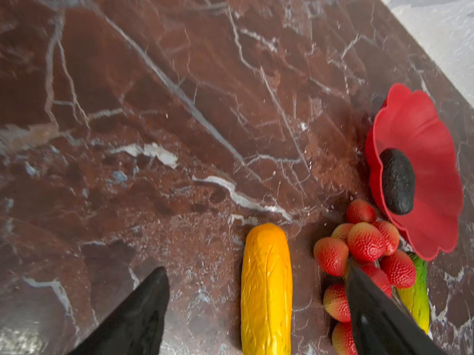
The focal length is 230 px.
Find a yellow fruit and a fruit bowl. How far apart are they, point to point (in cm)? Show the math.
Yellow fruit: pixel (266, 301), depth ≈ 20.1 cm
Fruit bowl: pixel (407, 128), depth ≈ 42.5 cm
Offset in the image plane ≈ 31.2 cm
Depth offset = 42.5 - 20.1 = 22.4 cm
Straight-line distance = √(offset in the image plane² + depth offset²) = √(31.2² + 22.4²) = 38.4 cm
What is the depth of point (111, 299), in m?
0.179
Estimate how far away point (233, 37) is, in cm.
28.1
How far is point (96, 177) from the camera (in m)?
0.188
